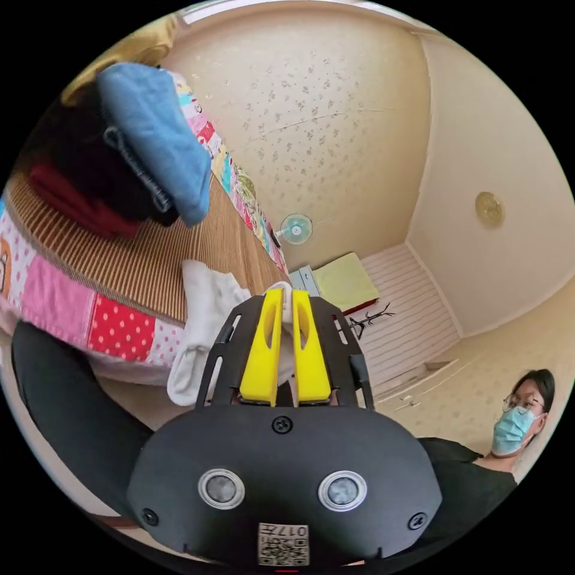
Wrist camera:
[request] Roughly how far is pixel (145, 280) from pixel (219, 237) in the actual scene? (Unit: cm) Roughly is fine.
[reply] From pixel (145, 280) to pixel (219, 237) it is 50 cm.
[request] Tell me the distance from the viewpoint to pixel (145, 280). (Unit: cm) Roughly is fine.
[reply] Pixel (145, 280) is at a depth of 28 cm.
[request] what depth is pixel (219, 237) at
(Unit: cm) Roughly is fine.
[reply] Pixel (219, 237) sits 72 cm from the camera.
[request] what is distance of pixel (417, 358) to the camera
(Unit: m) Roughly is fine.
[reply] Pixel (417, 358) sits 2.79 m from the camera.
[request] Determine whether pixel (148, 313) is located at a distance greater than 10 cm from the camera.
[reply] Yes.
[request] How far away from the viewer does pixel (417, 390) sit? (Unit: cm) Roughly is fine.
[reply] Measured from the camera, pixel (417, 390) is 158 cm away.
